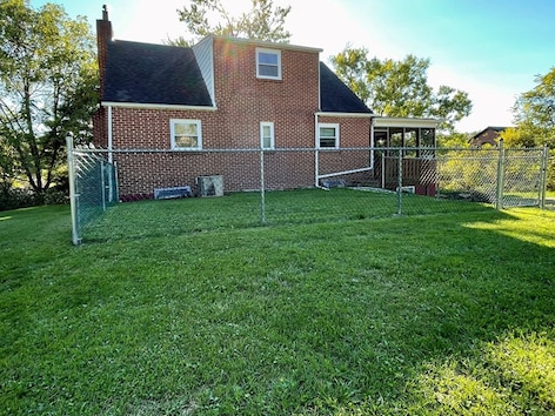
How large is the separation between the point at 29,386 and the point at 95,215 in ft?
18.8

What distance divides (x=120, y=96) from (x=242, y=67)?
4.59 m

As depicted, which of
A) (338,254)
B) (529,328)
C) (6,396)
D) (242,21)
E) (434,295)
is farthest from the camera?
(242,21)

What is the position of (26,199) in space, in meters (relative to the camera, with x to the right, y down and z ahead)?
(-11.07, -0.40, 13.64)

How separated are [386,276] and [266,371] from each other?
199cm

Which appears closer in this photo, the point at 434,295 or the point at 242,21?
the point at 434,295

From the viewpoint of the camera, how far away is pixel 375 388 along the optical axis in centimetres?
199

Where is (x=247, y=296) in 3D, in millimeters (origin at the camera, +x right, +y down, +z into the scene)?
(-300, 846, 3167)

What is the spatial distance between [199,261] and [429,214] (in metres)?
5.40

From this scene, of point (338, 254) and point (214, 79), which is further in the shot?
point (214, 79)

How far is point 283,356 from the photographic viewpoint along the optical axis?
2262mm

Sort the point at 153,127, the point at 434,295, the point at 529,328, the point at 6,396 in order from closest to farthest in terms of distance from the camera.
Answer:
the point at 6,396
the point at 529,328
the point at 434,295
the point at 153,127

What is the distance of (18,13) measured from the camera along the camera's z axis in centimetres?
1291

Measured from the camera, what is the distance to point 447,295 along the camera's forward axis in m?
3.18

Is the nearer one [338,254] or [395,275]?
[395,275]

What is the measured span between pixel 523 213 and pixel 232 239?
6651mm

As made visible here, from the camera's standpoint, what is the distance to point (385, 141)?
1739 centimetres

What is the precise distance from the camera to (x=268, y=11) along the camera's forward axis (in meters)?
25.3

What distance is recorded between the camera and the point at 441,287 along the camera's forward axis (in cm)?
336

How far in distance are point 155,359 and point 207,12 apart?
2798 cm

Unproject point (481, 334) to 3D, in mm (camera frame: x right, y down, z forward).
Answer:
(1498, 926, 2559)

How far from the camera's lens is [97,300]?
3.06 m

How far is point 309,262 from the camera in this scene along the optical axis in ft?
13.4
